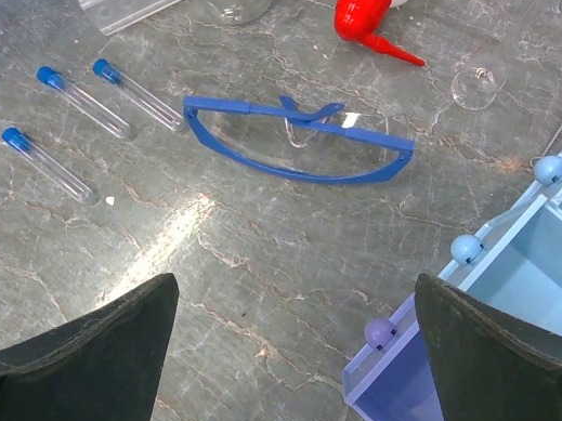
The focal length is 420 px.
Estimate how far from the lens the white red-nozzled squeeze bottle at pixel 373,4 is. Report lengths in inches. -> 11.3 in
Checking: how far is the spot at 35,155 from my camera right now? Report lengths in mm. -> 328 mm
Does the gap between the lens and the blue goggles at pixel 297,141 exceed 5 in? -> yep
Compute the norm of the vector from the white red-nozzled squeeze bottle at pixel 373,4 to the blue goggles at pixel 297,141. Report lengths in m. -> 0.105 m
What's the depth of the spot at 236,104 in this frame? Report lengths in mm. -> 279 mm
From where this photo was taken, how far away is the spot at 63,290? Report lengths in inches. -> 12.1 in
